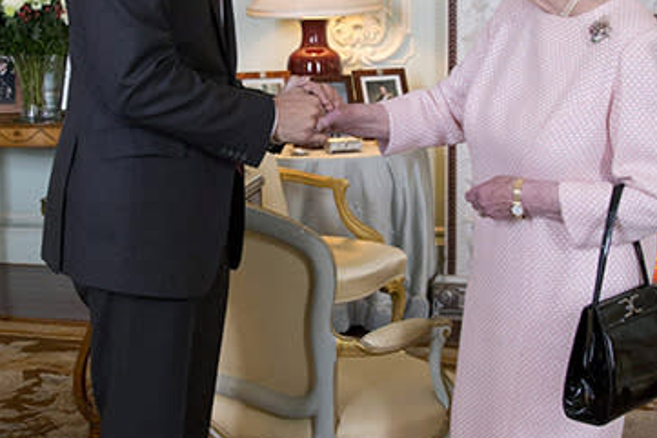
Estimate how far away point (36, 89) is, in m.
5.24
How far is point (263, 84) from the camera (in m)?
5.38
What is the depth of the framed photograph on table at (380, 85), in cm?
535.9
